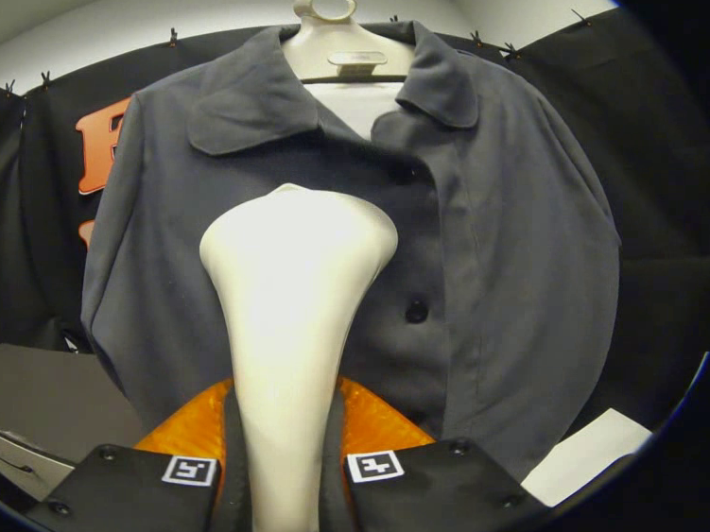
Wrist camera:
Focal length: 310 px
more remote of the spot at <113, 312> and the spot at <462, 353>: the spot at <462, 353>
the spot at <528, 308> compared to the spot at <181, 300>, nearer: the spot at <181, 300>
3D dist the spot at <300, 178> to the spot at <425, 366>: 0.164 meters
